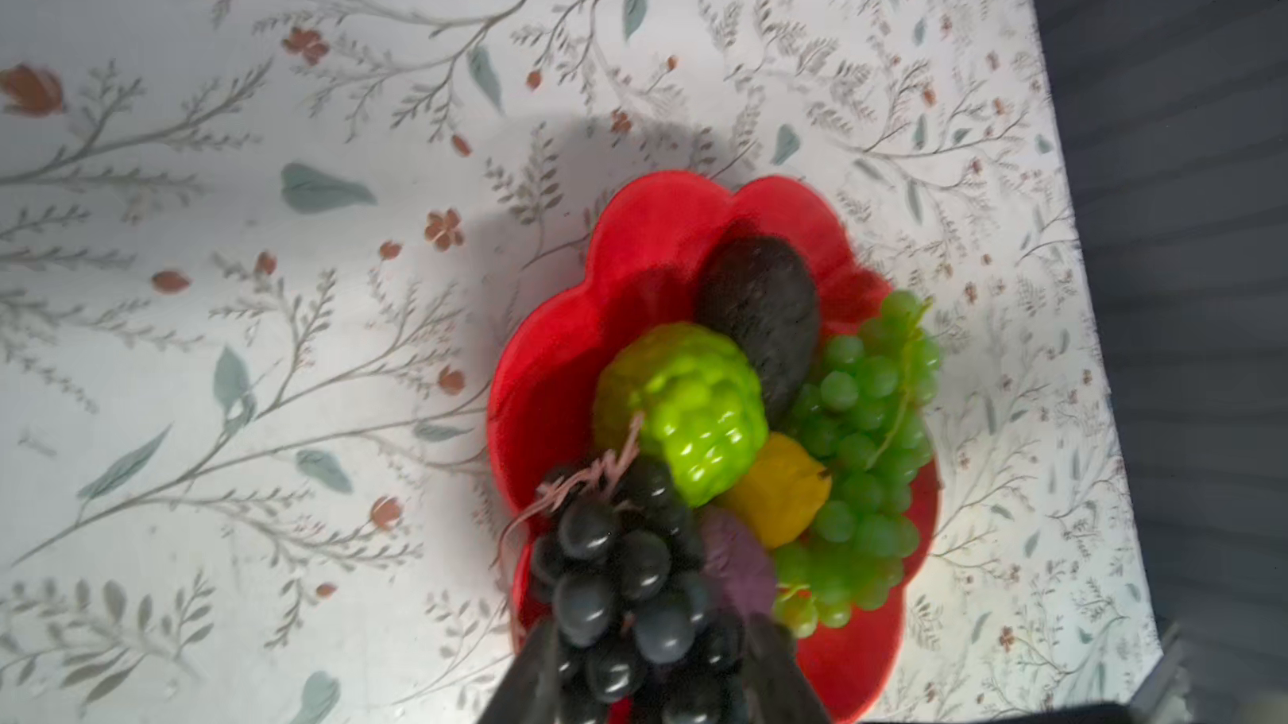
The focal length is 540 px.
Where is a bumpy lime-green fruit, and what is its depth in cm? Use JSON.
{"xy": [681, 375], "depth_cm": 20.5}
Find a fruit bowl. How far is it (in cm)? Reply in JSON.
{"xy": [671, 216], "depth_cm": 23.8}
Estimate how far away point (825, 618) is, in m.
0.270
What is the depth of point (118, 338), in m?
0.174
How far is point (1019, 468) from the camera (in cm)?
44.1
